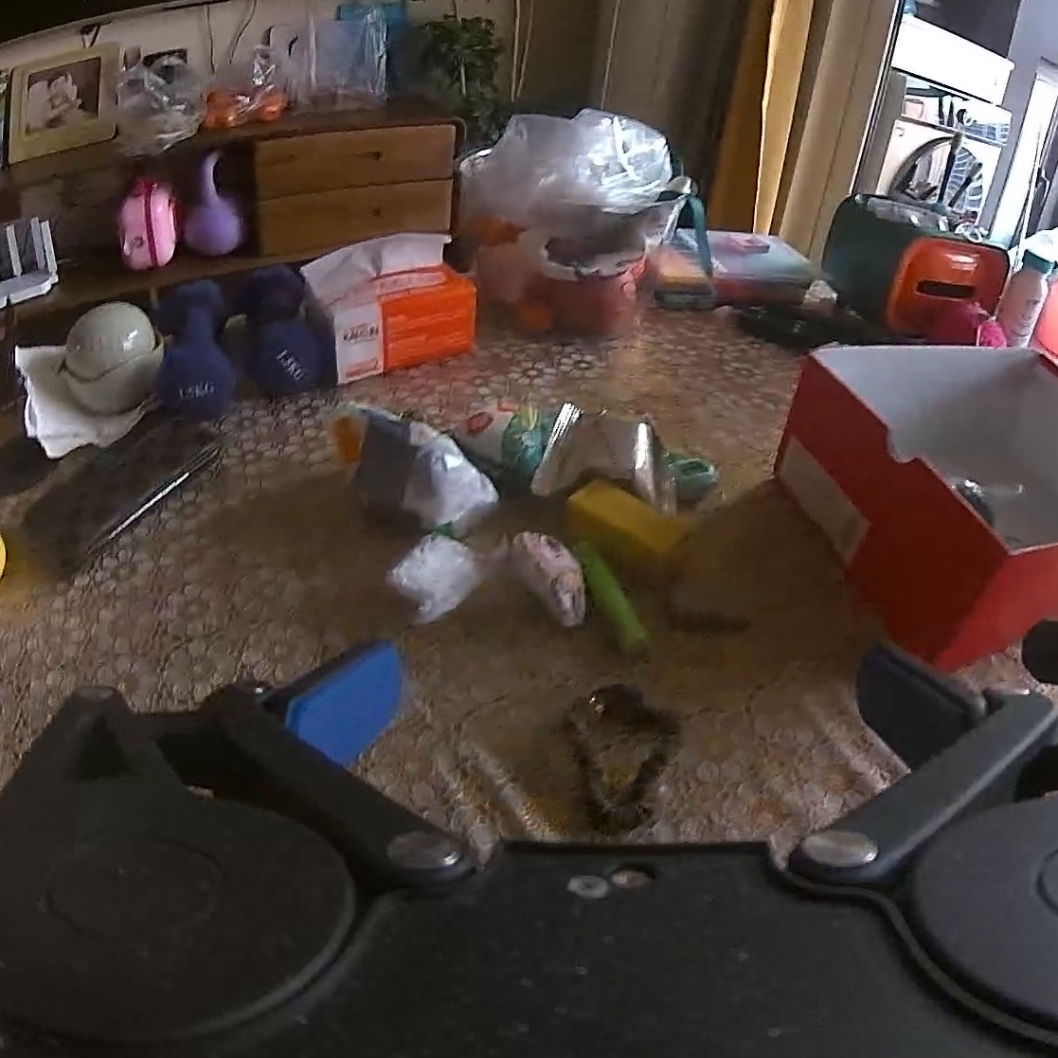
Operator: How much is the width of the yellow block at 640,539? (Unit: centimeters) A rough figure will do.
Robot: 4 centimeters.
Operator: How long is the yellow block at 640,539 from one end to the other? (Unit: centimeters) A rough figure will do.
Robot: 8 centimeters.
Operator: From the camera, how far is the red box at 993,437? (Unit: centimeters) A rough figure will do.
Robot: 61 centimeters.
Operator: Find the real distance, not the image one, between the yellow block at 640,539 and the red box at 993,437. (Unit: centimeters) A rough figure will do.
Robot: 40 centimeters.
